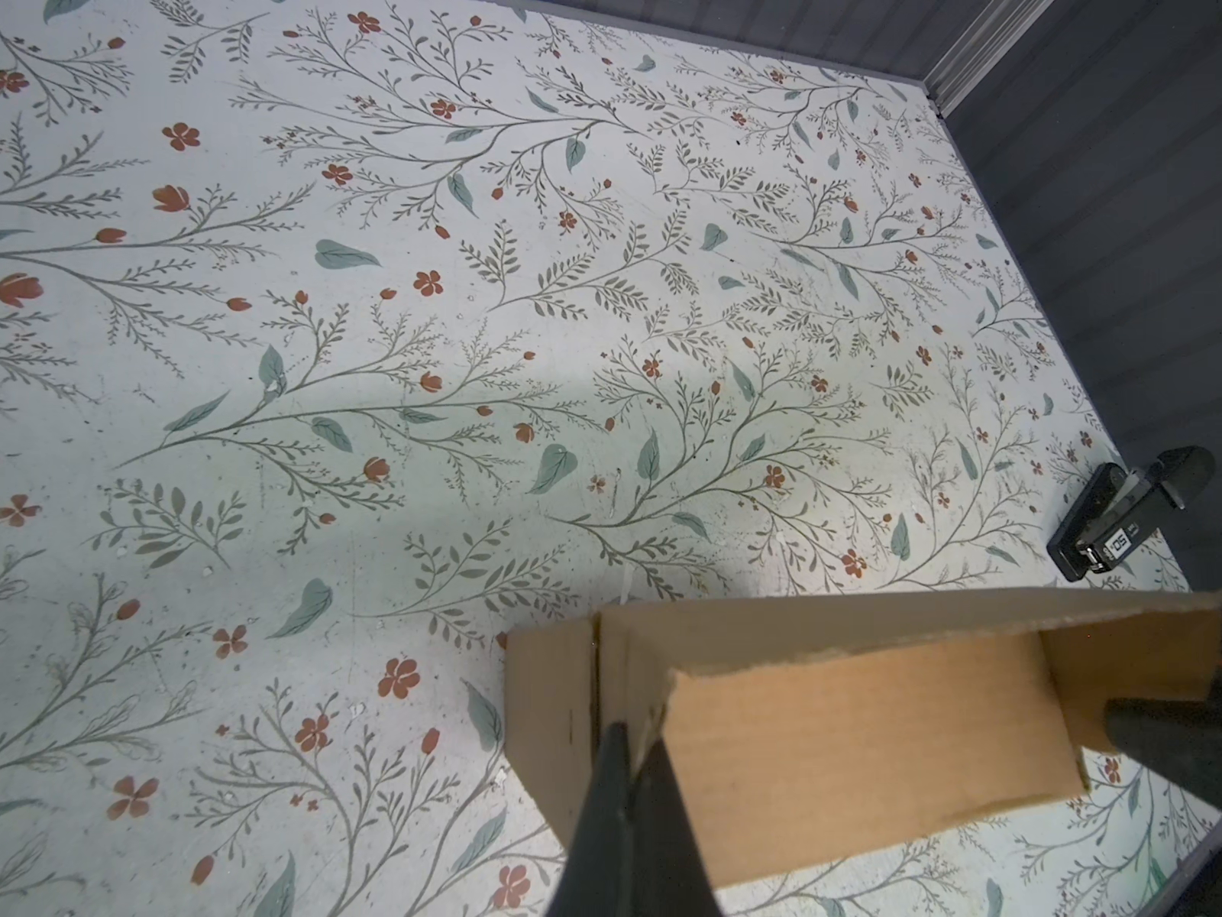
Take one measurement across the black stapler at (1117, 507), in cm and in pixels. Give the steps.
True size ≈ 14.8 cm
Edge pixels: (1054, 563), (1189, 446)
Size in pixels = √((1189 - 1054)² + (563 - 446)²) = 179 px
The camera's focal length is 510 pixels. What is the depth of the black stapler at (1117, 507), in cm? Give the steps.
Depth = focal length × true size / size in pixels = 510 × 14.8 / 179 = 42.2 cm
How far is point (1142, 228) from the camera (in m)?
0.518
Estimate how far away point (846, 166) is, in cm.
49.3
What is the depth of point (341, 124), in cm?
31.0
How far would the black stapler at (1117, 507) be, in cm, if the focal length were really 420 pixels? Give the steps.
Depth = focal length × true size / size in pixels = 420 × 14.8 / 179 = 34.7 cm
